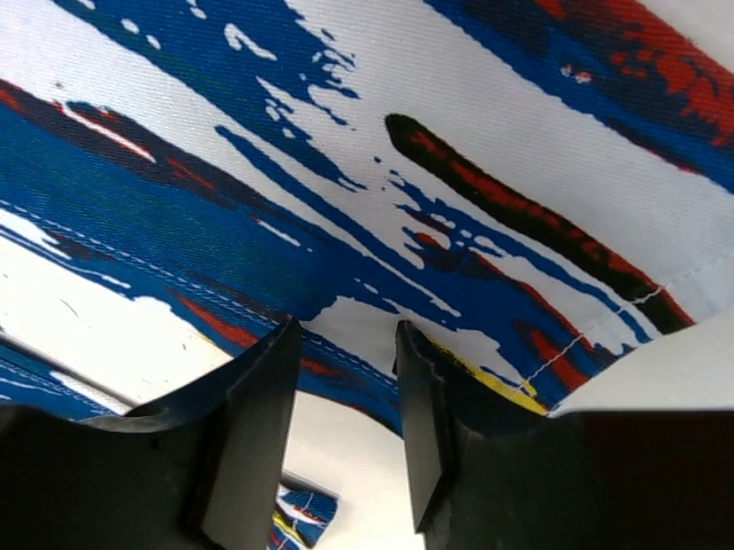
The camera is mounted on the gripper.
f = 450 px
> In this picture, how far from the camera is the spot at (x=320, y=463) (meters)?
0.198 meters
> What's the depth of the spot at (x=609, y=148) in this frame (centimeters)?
10.2 centimeters
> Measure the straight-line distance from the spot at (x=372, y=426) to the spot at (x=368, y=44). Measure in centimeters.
13.5 centimeters
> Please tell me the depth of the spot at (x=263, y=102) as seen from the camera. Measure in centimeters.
10.9 centimeters
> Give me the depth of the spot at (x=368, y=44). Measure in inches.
3.9 inches
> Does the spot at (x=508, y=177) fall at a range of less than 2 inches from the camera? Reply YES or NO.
NO
